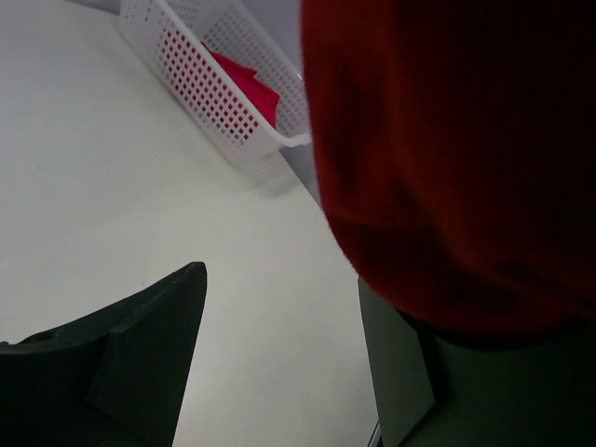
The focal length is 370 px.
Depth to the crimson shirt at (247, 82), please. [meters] approx. 0.63m
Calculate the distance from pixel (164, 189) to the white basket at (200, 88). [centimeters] approx. 17cm
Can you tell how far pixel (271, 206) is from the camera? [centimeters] approx. 56cm
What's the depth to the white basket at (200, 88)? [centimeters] approx. 50cm
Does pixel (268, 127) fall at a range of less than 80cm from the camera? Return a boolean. true
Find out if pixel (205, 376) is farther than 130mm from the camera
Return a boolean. true
